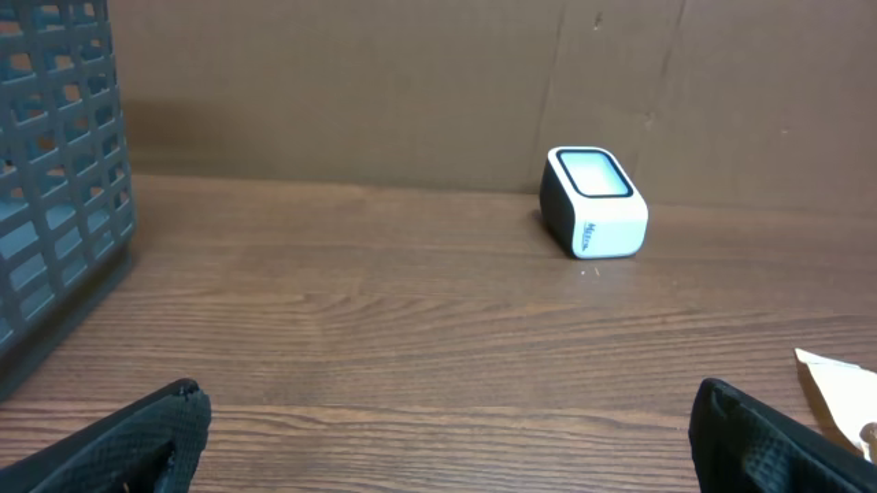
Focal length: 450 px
How broad is the white barcode scanner in cm? A rough figure will do.
=> 12 centimetres
Tell me how far it is between the white barcode scanner seen at column 595, row 211 and the dark grey slatted basket seen at column 65, row 178. (in cm) A rough figure will do.
=> 45 centimetres
How far away does the dark grey slatted basket sit from the point where this was shot in cm? A rough figure will do.
=> 30 centimetres
